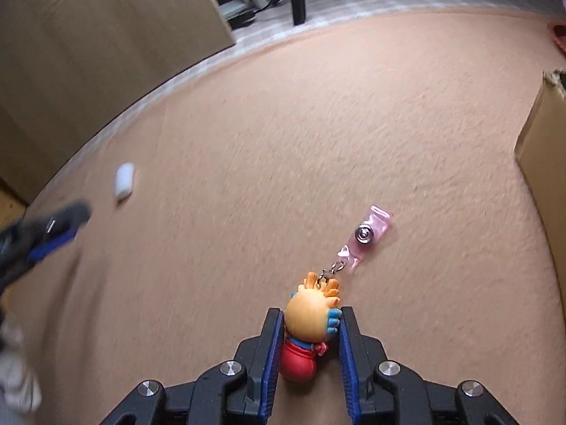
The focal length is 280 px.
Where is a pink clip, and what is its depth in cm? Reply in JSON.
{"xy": [378, 220], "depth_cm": 13.8}
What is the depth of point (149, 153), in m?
0.218
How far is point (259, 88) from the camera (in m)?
0.202
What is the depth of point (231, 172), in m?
0.176
